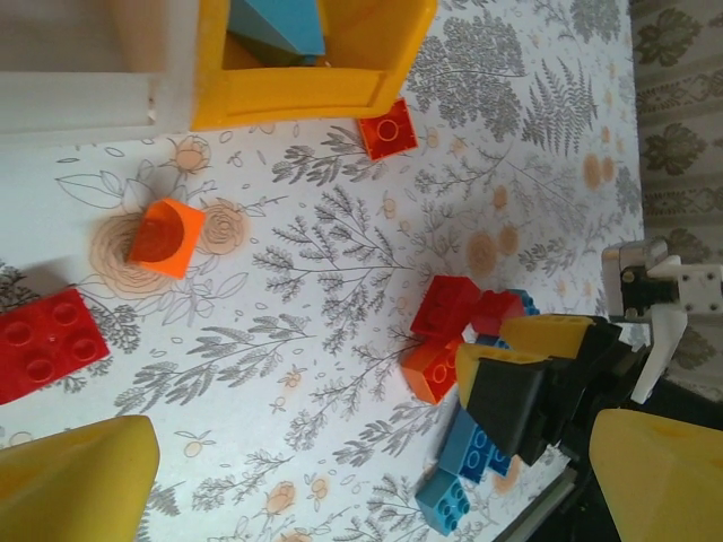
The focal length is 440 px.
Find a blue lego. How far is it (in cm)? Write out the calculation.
Location: (443, 501)
Endpoints: (426, 521), (460, 484)
Apparent size = sqrt((460 - 426)^2 + (521 - 484)^2) = 50 px
Actual size ≈ 3.8 cm
Depth = focal length * actual size / apparent size = 440 * 3.8 / 50 = 33.4 cm
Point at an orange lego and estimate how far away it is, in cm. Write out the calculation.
Location: (172, 225)
Endpoints: (154, 271), (180, 203)
Apparent size = sqrt((180 - 154)^2 + (271 - 203)^2) = 73 px
Actual size ≈ 3.1 cm
Depth = focal length * actual size / apparent size = 440 * 3.1 / 73 = 18.7 cm
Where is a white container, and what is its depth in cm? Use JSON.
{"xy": [111, 42], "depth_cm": 19.6}
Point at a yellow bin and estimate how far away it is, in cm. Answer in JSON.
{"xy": [375, 36], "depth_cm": 24.0}
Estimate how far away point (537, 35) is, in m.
0.412
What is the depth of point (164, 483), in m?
0.218
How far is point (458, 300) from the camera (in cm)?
30.8
